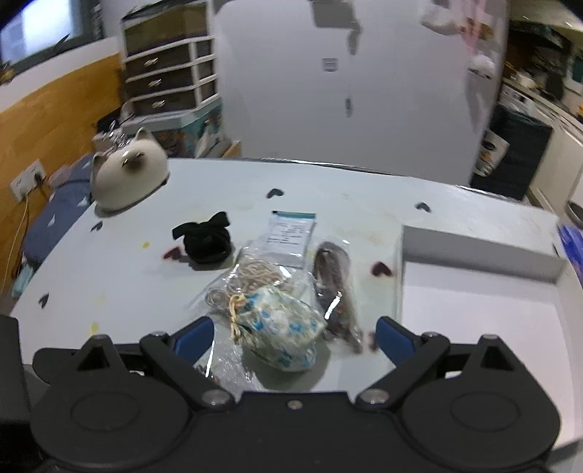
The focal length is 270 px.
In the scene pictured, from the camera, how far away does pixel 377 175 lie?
1.619 ft

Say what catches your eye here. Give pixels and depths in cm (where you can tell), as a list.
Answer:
- white cat-shaped holder [128,175]: 41.6 cm
- white box [474,291]: 30.1 cm
- dark cord bag [335,284]
- labelled zip bag [292,233]: 37.4 cm
- pouch [281,328]: 22.3 cm

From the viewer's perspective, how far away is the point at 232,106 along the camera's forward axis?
104.9cm

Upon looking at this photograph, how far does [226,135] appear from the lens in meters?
1.157

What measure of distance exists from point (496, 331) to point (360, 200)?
294 millimetres

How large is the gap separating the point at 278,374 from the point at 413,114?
104.8 cm

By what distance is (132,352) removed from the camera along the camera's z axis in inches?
2.95

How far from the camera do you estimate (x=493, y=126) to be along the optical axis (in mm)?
852

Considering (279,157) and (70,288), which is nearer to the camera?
(70,288)

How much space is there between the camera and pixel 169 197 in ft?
1.530

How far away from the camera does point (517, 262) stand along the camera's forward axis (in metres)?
0.300

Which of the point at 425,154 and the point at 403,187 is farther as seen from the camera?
the point at 425,154

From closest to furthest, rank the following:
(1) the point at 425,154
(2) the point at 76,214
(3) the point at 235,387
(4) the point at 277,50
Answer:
1. (3) the point at 235,387
2. (2) the point at 76,214
3. (4) the point at 277,50
4. (1) the point at 425,154

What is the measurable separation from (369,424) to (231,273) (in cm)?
26.1

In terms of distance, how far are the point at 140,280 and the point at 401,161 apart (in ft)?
3.540

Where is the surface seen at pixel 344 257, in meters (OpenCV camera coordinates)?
(0.061, 0.006, 0.340)

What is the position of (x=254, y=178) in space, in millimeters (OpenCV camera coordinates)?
(-79, -141, 495)

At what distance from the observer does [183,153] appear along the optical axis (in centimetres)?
89.3
